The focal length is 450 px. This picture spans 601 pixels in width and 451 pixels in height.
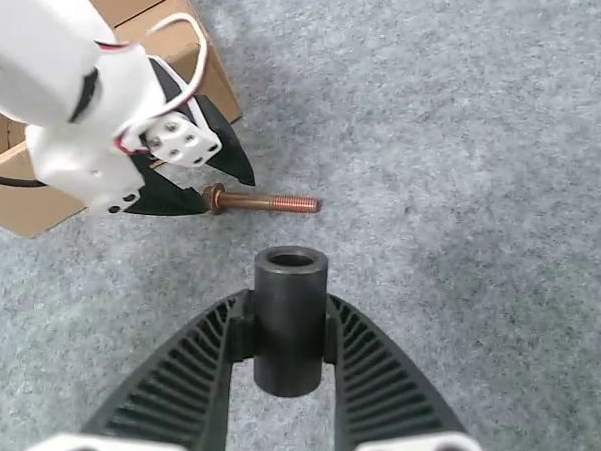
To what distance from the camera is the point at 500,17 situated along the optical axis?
31.0 cm

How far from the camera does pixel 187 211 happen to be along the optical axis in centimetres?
26.6

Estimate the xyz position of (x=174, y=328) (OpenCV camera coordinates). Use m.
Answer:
(-0.075, 0.062, 0.273)

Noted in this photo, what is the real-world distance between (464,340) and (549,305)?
0.045 meters

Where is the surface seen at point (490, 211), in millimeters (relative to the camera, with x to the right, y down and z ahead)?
(106, -8, 250)

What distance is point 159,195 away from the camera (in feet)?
0.796

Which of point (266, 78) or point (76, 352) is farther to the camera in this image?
point (266, 78)

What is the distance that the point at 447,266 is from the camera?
0.798ft

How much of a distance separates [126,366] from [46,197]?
0.438 ft

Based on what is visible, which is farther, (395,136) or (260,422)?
(395,136)

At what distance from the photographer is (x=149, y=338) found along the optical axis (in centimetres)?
27.5

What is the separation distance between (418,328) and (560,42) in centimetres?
20.9

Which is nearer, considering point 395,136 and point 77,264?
point 395,136

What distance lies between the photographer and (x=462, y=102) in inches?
11.31

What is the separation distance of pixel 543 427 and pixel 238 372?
152 millimetres

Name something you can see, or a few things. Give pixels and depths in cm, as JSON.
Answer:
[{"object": "black sleeve", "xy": [290, 292], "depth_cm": 11.0}, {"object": "bolt", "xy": [265, 203], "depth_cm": 28.6}]

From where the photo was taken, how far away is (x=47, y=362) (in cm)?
28.8

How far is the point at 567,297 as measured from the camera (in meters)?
0.220
